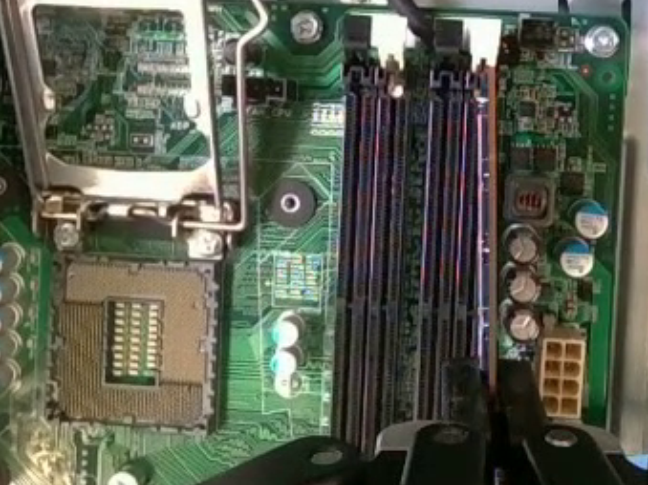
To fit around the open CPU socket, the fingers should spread 4.0 cm.
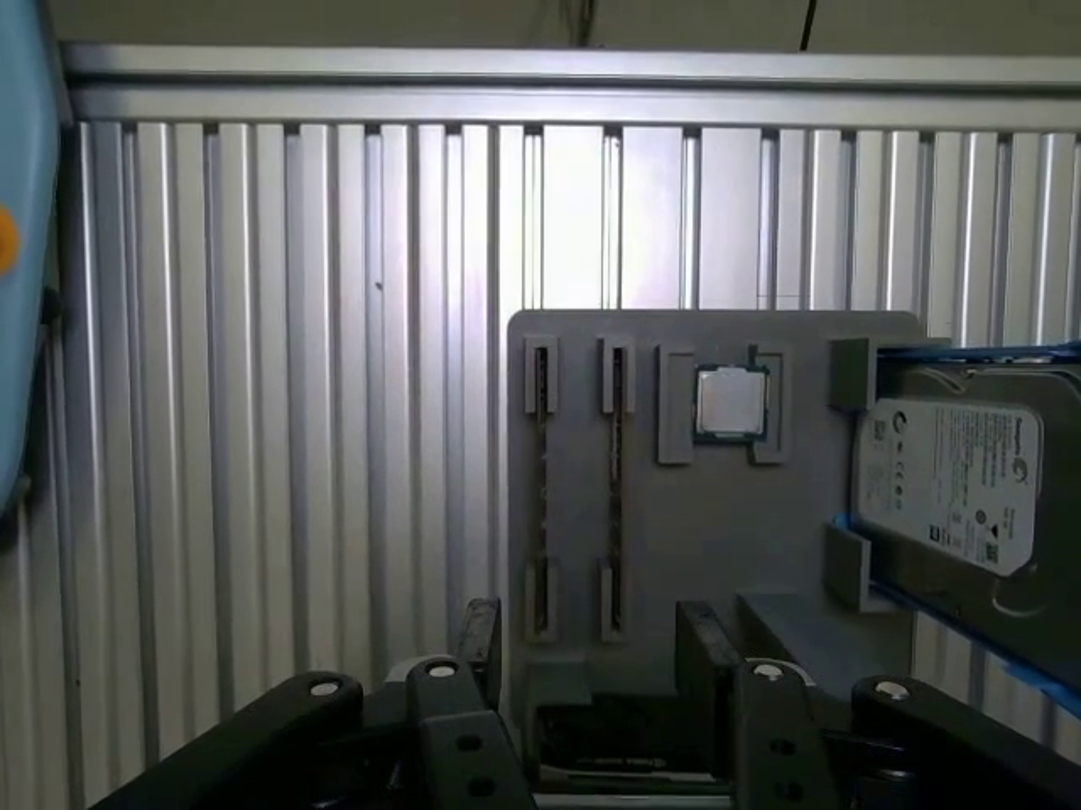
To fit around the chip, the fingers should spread 3.3 cm.
